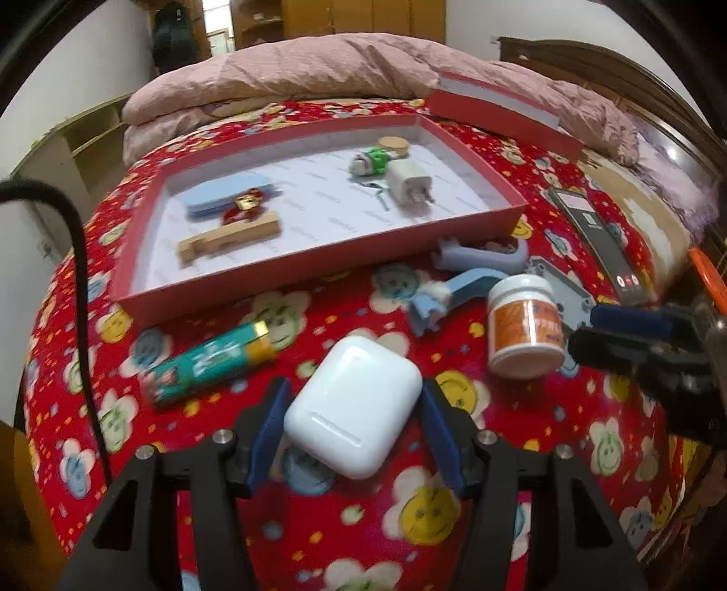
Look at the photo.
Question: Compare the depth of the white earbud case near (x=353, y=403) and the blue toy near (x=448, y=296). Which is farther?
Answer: the blue toy

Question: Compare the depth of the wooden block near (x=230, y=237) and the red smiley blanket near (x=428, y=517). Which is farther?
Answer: the wooden block

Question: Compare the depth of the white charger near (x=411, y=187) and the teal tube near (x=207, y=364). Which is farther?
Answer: the white charger

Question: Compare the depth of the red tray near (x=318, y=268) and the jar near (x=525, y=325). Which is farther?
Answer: the red tray

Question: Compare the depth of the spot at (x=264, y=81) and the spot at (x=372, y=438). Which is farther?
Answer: the spot at (x=264, y=81)

